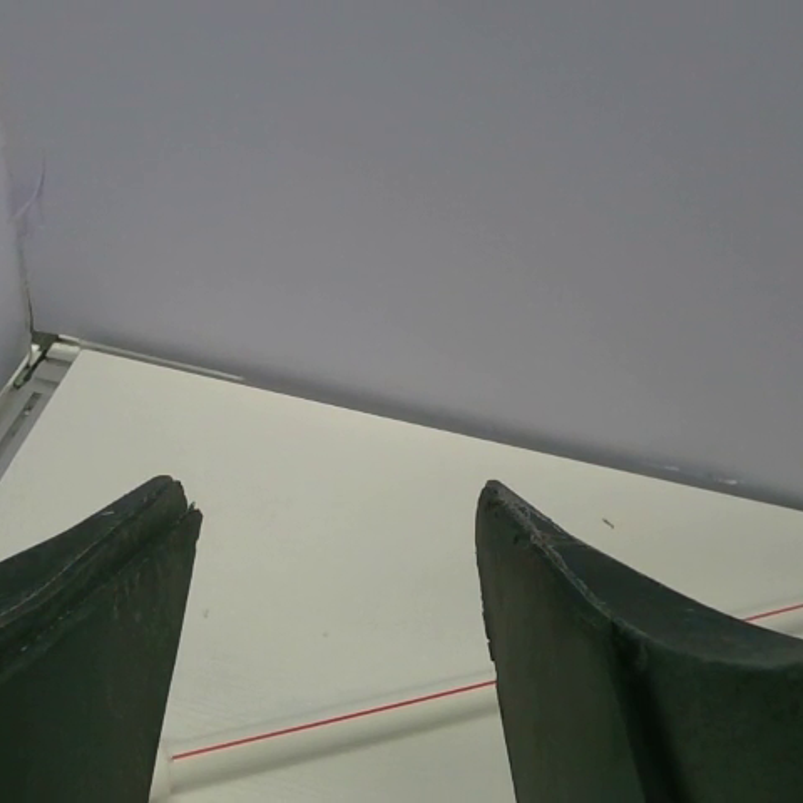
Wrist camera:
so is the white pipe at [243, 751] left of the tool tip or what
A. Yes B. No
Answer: A.
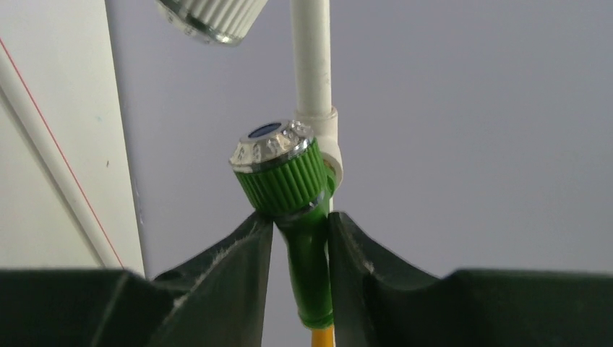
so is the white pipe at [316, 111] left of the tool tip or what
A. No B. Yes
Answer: A.
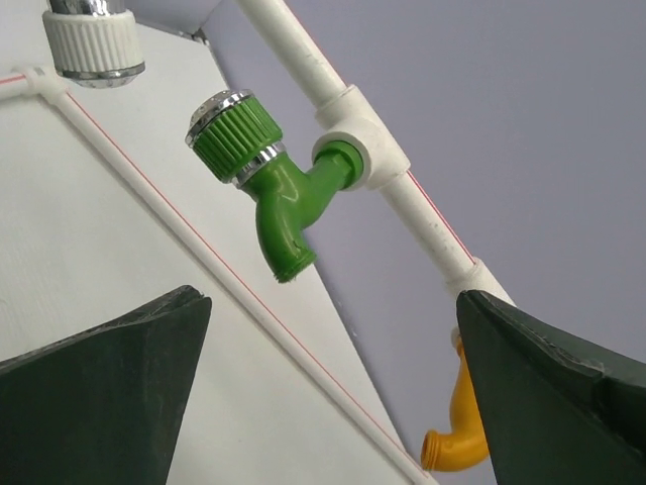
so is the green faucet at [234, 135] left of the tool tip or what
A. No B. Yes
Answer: B.
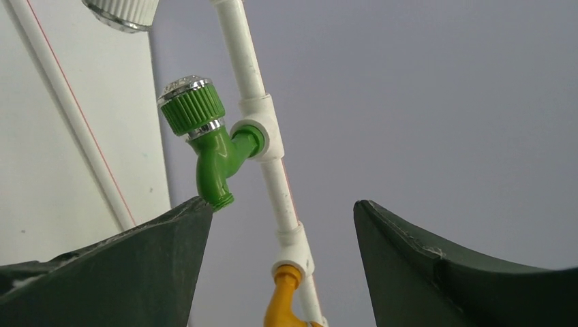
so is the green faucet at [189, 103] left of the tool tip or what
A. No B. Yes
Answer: B.
